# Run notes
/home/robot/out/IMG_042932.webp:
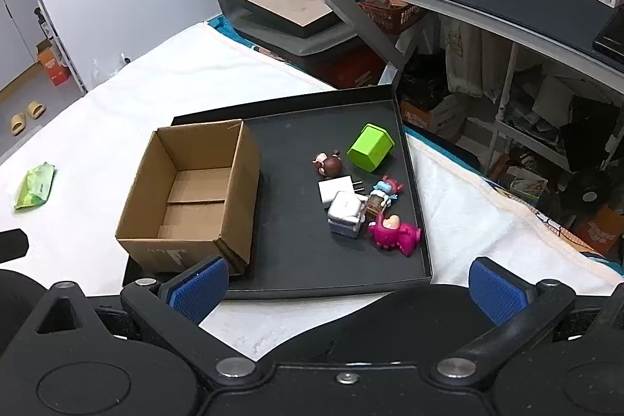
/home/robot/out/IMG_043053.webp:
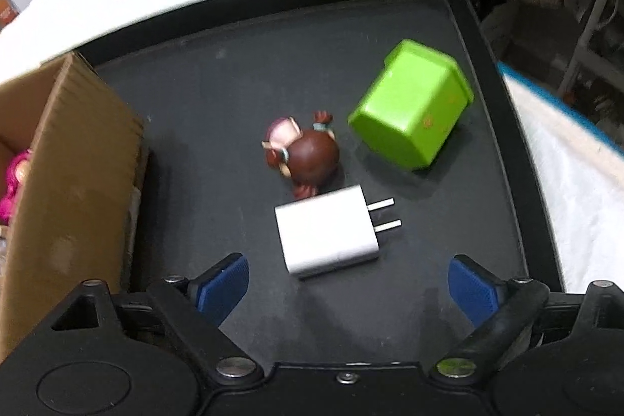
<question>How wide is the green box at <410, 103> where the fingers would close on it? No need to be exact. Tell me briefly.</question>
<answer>5 centimeters, roughly.</answer>
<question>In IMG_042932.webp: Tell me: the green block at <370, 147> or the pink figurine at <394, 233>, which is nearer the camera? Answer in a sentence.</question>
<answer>Pretty sure it's the pink figurine.</answer>
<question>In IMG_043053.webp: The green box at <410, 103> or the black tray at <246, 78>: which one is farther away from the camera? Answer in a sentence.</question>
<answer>The black tray is more distant.</answer>
